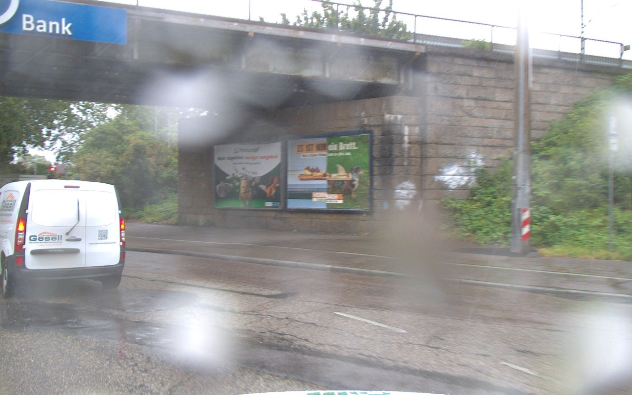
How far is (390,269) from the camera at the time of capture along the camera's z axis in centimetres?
1191

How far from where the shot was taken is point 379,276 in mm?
11584

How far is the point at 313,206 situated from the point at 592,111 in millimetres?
10708

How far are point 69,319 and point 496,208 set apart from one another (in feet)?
44.0

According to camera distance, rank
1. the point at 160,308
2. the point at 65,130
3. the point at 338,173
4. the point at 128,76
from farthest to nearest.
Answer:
1. the point at 65,130
2. the point at 338,173
3. the point at 128,76
4. the point at 160,308

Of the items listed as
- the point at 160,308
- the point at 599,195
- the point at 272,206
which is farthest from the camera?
the point at 272,206

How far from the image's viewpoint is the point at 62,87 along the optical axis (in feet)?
72.2

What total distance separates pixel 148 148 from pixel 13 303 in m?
23.4

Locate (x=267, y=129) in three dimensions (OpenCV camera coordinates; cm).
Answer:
(-214, -248, 2127)

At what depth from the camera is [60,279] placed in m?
7.82

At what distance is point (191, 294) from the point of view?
8.58m

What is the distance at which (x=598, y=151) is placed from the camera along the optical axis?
1658 centimetres

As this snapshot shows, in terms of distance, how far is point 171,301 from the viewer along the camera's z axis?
26.8ft

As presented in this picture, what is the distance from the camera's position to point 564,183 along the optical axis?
17.1m

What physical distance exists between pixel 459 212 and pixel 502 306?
32.7ft

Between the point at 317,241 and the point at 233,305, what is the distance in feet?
30.1

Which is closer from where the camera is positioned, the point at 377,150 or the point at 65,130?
the point at 377,150

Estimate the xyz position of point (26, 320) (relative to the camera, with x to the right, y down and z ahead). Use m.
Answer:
(-4.14, 1.69, 7.48)

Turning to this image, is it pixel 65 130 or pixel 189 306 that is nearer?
pixel 189 306

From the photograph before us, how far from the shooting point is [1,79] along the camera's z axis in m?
17.9

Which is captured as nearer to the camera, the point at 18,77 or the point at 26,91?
the point at 18,77

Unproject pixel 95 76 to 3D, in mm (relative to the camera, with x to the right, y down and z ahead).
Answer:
(-7933, -3936, 18697)

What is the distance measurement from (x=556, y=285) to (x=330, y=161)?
10699mm
